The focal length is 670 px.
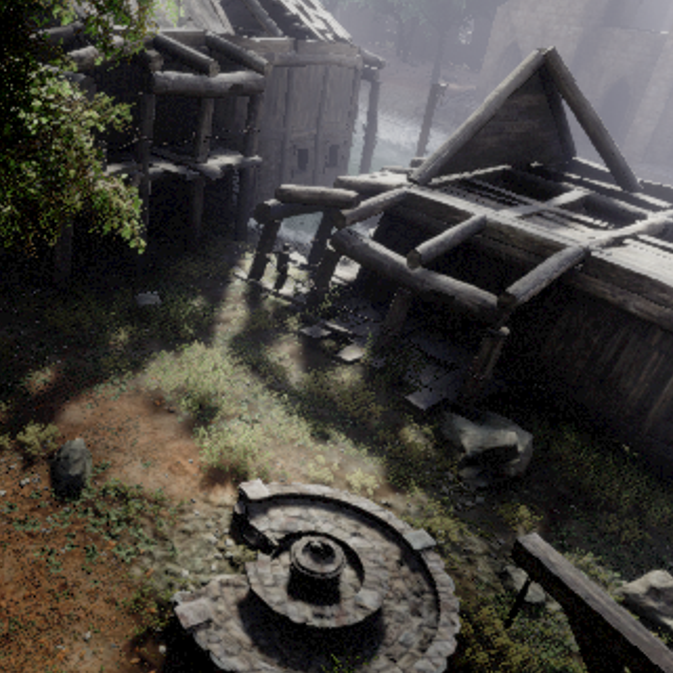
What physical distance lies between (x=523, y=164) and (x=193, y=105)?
1018 centimetres

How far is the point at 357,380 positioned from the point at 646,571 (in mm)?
6395

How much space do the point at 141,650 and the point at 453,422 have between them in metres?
8.03

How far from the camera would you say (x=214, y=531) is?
10610 millimetres

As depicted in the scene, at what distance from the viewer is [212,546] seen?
33.9 feet

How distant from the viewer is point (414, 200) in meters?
17.4

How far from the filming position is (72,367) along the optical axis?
1356 cm

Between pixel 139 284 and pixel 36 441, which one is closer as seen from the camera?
pixel 36 441

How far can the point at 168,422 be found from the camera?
41.9 ft

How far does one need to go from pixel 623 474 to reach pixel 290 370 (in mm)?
6858

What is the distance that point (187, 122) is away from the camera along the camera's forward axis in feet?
68.3

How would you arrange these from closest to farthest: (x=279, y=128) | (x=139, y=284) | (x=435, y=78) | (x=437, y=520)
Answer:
(x=437, y=520) → (x=139, y=284) → (x=279, y=128) → (x=435, y=78)

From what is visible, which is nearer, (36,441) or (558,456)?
(36,441)

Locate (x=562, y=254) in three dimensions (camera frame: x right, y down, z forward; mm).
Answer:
(4452, -1614, 14932)

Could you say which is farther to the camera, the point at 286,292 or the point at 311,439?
the point at 286,292

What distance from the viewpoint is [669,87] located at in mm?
41385

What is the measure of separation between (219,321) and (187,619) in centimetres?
919

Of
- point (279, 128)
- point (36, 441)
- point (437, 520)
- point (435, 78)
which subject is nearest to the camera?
point (36, 441)

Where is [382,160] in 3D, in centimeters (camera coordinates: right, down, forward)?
(238, -1043, 4210)

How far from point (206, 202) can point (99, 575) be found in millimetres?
15873

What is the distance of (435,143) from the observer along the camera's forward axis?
4556 centimetres

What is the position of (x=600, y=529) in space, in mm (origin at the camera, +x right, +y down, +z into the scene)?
(4638, 3540, 13025)

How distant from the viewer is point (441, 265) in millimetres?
17276
